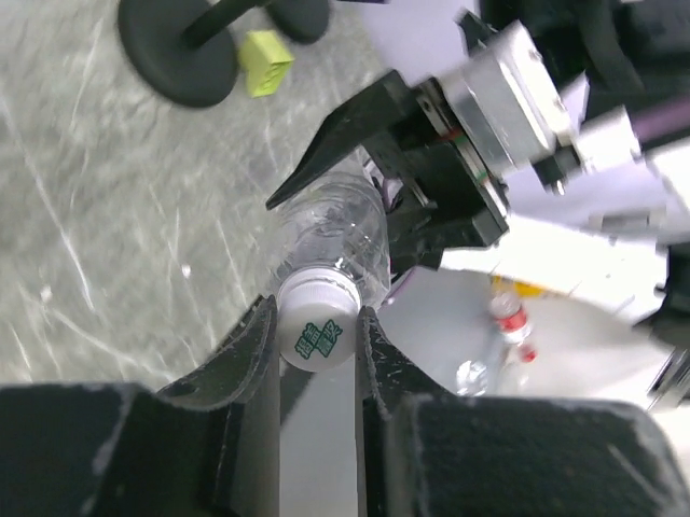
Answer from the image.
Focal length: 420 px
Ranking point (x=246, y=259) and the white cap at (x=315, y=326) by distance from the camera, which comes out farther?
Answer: point (x=246, y=259)
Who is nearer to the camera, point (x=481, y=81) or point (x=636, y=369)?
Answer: point (x=481, y=81)
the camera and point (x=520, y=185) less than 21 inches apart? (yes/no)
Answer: no
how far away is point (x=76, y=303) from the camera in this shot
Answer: 12.0 inches
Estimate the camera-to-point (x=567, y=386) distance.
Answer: 33.6 inches
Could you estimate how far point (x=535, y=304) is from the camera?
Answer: 33.7 inches
